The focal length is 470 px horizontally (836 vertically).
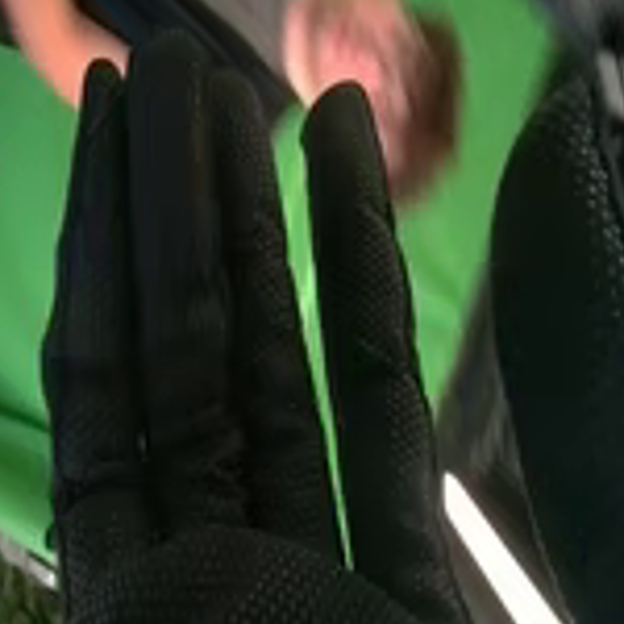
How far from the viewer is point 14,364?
4.173ft

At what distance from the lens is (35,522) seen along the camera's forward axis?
50.92 inches

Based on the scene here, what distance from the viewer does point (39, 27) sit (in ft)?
2.092

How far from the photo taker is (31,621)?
262.9cm

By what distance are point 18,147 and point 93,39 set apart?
721 mm

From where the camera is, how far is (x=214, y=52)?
752 millimetres

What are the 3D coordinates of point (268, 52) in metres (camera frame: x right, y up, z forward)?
(-0.075, 0.246, 0.790)

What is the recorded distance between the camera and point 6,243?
48.45 inches

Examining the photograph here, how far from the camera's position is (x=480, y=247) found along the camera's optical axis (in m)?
1.416

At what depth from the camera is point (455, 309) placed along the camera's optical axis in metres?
1.412

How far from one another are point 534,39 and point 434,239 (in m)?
0.470

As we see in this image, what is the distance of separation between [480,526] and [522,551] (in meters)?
0.166

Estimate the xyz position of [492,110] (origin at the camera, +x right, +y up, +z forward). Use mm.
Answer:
(515, 327, 1423)

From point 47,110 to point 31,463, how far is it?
58.1cm

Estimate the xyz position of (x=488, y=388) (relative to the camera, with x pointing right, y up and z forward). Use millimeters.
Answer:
(821, -205, 2309)

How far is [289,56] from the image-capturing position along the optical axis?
0.808 metres
